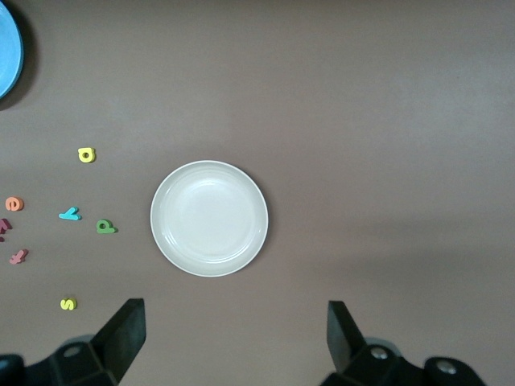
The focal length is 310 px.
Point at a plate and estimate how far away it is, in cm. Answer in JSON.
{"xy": [208, 211], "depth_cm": 53.8}
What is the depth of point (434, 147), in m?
0.52
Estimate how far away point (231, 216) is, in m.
0.54
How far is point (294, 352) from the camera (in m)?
0.56
